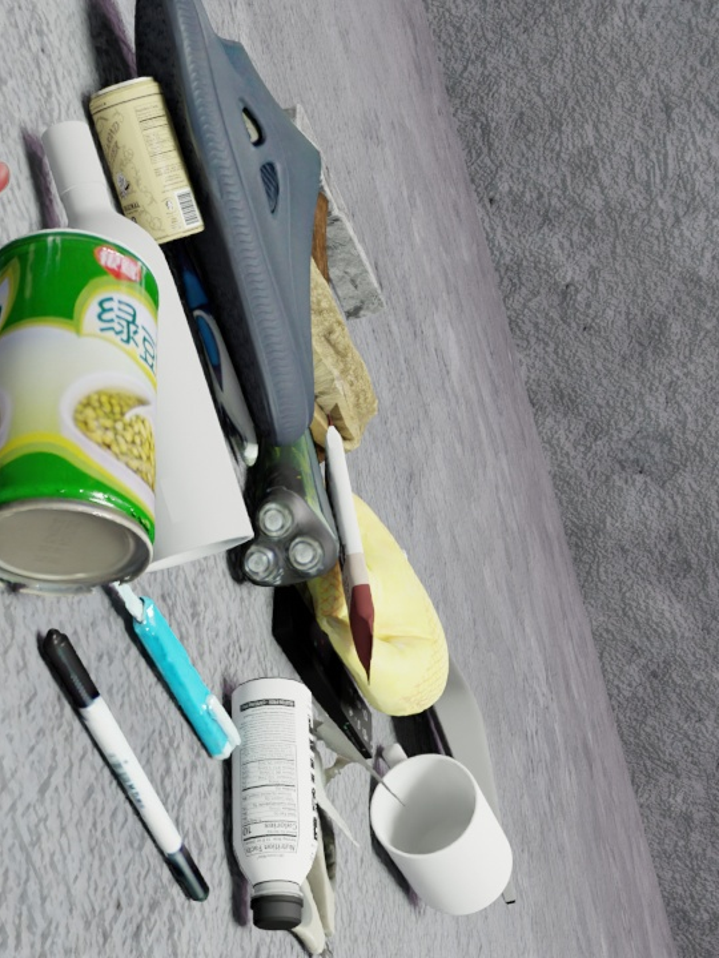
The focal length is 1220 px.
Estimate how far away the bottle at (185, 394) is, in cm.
52.5
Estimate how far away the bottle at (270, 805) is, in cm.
58.7
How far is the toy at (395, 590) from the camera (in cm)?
79.5
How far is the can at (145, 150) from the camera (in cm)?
62.6
